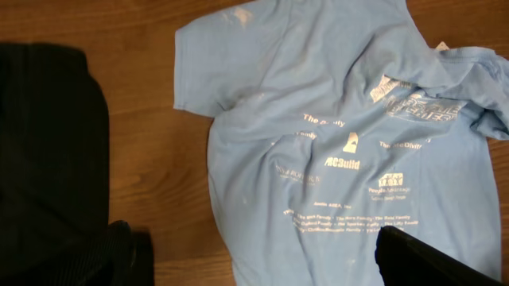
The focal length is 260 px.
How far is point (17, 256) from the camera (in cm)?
32.8
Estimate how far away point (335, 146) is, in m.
0.374
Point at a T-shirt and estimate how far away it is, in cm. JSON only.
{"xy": [355, 112], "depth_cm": 37.8}
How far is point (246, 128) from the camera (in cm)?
36.5
